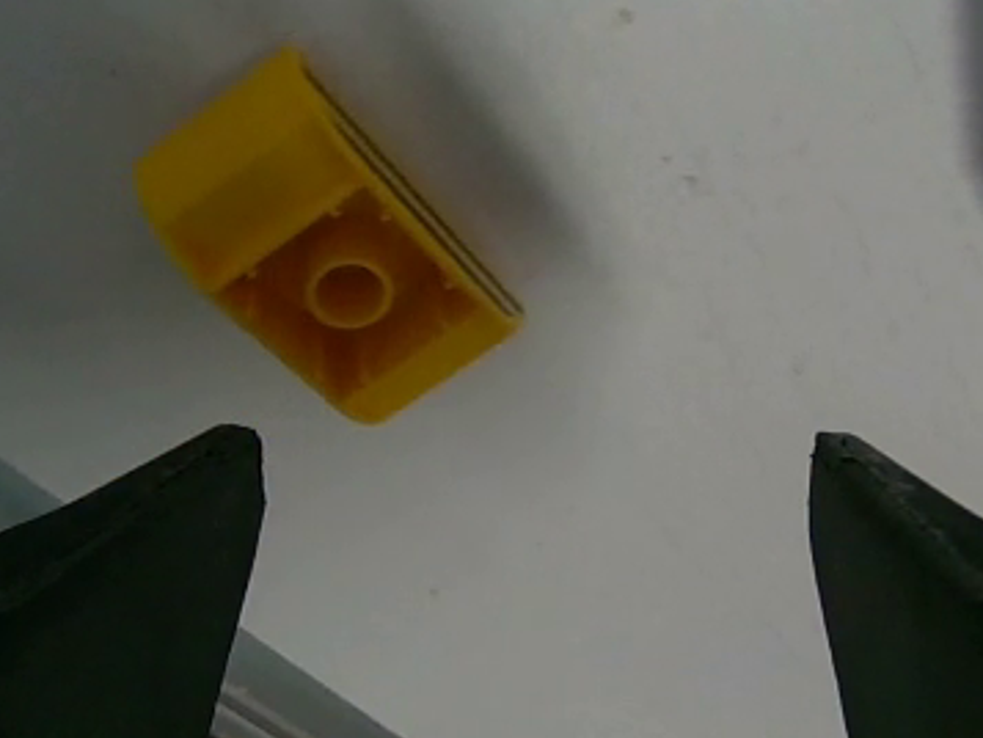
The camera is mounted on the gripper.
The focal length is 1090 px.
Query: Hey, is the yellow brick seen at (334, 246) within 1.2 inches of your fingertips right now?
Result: No
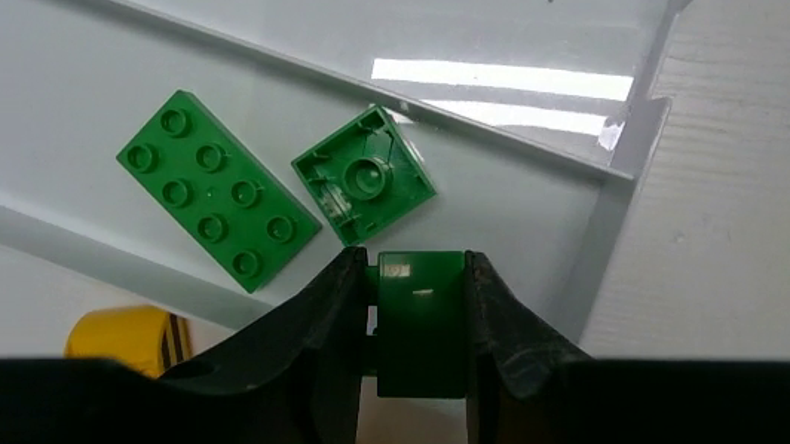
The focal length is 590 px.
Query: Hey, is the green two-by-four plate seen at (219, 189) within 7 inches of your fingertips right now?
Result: Yes
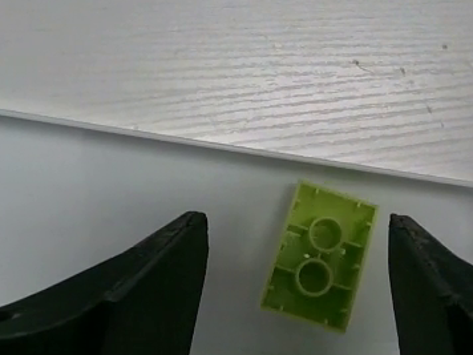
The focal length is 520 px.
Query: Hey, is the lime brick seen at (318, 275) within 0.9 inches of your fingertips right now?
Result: No
